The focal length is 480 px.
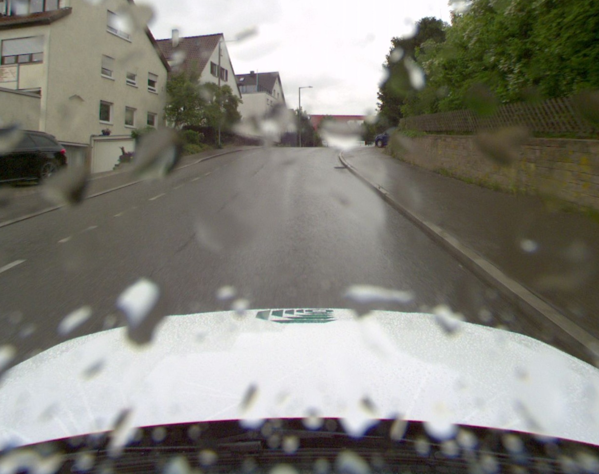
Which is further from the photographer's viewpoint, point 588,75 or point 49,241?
point 588,75

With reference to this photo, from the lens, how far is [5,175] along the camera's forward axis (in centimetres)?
1131

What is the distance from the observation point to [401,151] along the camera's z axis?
21.1 m

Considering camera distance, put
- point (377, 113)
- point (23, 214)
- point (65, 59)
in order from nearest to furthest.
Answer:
point (23, 214) < point (65, 59) < point (377, 113)

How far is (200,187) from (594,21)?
383 inches

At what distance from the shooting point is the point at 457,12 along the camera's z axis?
1163cm

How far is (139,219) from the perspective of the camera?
8396 mm

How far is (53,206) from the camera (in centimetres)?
947

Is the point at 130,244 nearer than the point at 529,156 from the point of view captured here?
Yes

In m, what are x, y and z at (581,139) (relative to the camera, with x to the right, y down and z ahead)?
(4.43, -1.52, 7.45)

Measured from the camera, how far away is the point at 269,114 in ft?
195

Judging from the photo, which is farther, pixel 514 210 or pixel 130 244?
pixel 514 210

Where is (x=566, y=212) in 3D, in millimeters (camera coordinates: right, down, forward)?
(4213, -412, 7738)

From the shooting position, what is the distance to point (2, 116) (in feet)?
43.7

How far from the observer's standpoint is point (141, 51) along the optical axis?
2883 cm

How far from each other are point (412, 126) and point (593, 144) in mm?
11672

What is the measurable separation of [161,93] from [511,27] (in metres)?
26.1

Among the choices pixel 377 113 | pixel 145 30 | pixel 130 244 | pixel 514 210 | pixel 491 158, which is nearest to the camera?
pixel 130 244

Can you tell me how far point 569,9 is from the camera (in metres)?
7.88

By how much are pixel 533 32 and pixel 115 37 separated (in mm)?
24217

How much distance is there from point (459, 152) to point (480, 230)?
691cm

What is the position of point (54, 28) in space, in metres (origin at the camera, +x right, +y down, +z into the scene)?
(-12.13, -9.98, 21.50)

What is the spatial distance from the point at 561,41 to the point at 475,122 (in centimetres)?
324
